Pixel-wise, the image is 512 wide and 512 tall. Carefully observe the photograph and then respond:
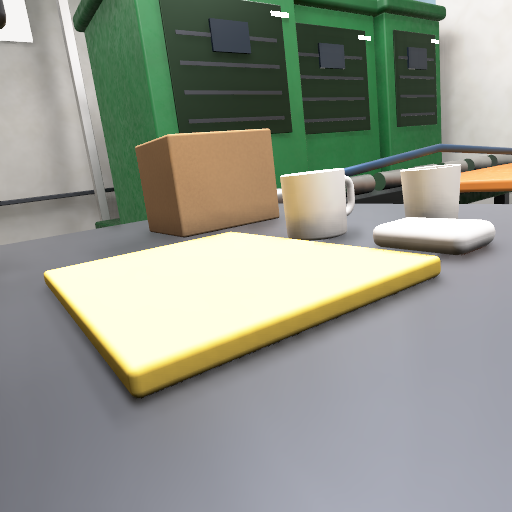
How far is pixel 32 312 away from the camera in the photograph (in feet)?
1.219

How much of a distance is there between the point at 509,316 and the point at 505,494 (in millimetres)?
148

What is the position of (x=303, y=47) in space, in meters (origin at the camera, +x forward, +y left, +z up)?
(3.400, -0.402, 1.763)

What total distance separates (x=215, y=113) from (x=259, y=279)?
8.626ft

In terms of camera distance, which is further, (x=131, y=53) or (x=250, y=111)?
(x=250, y=111)

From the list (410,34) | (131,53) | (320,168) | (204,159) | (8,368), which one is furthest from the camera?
(410,34)

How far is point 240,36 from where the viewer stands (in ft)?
9.059

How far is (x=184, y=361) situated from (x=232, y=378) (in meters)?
0.026

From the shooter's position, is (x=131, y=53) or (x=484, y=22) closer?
(x=131, y=53)

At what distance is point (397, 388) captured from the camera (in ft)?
0.597

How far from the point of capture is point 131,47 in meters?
2.582

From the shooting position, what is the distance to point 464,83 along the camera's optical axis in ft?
14.640

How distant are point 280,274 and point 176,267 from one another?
124 mm

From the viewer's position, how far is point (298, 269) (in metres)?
0.338

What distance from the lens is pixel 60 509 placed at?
13.6cm

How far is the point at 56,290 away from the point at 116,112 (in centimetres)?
308.3

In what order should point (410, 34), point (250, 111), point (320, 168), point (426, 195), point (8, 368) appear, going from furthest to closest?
point (410, 34)
point (320, 168)
point (250, 111)
point (426, 195)
point (8, 368)

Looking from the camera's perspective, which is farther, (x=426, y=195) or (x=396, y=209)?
(x=396, y=209)

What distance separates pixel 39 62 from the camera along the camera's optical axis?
176.01 inches

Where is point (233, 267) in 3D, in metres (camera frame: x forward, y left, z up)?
(0.373, 0.021, -0.011)

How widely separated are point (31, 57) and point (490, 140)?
16.743 ft

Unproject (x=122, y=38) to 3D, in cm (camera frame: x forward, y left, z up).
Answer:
(267.6, 88.9, 144.8)

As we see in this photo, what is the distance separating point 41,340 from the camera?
0.297 metres
